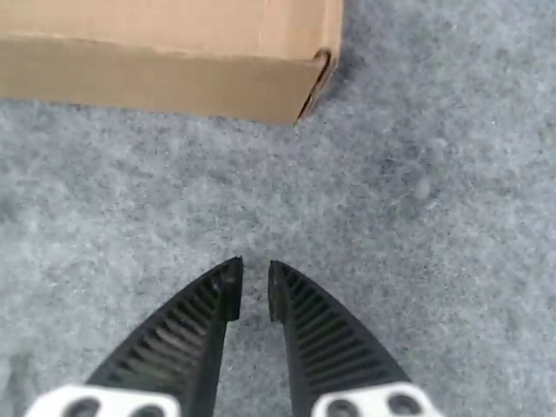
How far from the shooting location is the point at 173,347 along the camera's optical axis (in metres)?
0.091

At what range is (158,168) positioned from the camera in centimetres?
15.4

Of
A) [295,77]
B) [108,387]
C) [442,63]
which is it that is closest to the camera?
[108,387]

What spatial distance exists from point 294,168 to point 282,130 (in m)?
0.017

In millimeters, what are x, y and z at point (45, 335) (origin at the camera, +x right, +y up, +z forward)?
(-87, -46, 142)

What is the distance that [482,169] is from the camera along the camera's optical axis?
0.169 m

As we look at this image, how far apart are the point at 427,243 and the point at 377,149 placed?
1.74 inches

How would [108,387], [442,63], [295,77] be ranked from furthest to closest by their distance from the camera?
[442,63] → [295,77] → [108,387]

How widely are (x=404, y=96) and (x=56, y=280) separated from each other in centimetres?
15.8

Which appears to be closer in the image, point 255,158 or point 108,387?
point 108,387

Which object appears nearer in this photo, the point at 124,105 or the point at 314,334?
the point at 314,334

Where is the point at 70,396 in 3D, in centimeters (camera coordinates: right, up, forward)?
(-4.1, -3.5, 7.4)

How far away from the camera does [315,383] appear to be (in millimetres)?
86

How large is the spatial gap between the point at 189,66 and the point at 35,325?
108 millimetres

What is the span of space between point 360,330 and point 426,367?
73mm

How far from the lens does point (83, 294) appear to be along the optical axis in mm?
145

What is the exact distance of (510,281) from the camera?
0.162 metres

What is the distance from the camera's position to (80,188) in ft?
0.493

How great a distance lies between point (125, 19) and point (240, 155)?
71mm

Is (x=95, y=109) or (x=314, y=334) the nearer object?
(x=314, y=334)

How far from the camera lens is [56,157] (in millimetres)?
151

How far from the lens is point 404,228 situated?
162mm

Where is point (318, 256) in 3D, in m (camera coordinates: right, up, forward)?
(0.013, -0.019, 0.157)
